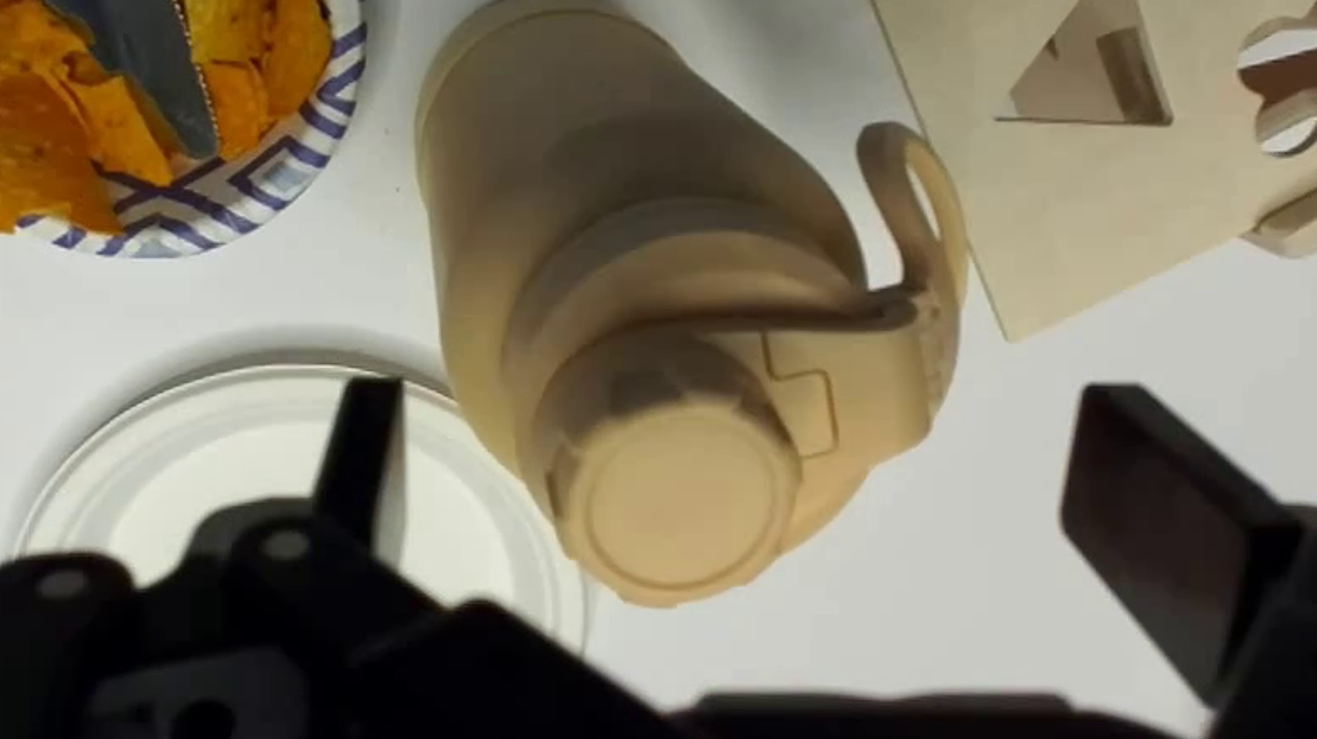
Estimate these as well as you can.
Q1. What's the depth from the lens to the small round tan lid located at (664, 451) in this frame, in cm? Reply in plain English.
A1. The range from the camera to the small round tan lid located at (664, 451) is 19.3 cm.

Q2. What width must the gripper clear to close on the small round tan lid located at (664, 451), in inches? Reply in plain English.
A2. The width of the small round tan lid located at (664, 451) is 1.6 in.

